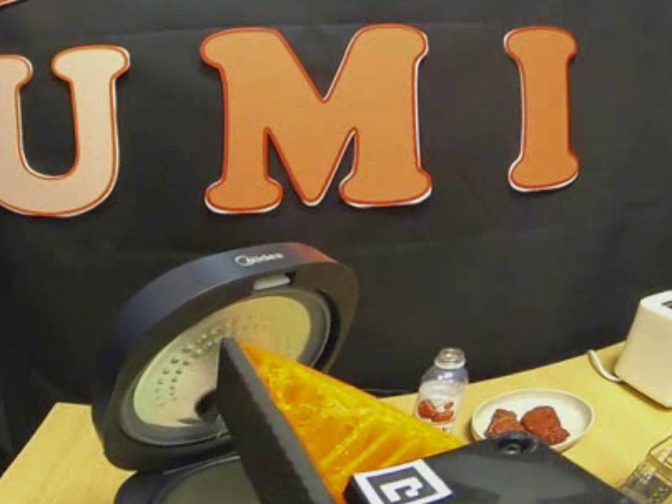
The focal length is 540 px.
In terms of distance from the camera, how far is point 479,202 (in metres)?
0.879

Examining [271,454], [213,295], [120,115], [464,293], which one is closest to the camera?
[271,454]

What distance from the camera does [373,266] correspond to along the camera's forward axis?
2.840 ft

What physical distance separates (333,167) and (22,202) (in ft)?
1.685

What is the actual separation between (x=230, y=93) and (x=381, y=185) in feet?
0.929

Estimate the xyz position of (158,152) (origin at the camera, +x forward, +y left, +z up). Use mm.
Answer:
(766, 270, 173)

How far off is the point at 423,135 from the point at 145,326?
612mm

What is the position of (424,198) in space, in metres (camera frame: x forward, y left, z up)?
(0.854, -0.145, 0.087)

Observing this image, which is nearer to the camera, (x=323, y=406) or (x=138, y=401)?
(x=323, y=406)

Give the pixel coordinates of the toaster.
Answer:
[666,346]

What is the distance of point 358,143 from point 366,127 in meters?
0.031

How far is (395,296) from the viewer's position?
0.888 metres

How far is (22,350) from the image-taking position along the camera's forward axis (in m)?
0.913

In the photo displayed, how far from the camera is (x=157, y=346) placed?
1.139ft

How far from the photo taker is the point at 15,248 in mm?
807

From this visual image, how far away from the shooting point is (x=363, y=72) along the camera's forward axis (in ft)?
2.540

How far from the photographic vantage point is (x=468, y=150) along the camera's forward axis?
33.41 inches

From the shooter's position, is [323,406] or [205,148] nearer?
[323,406]
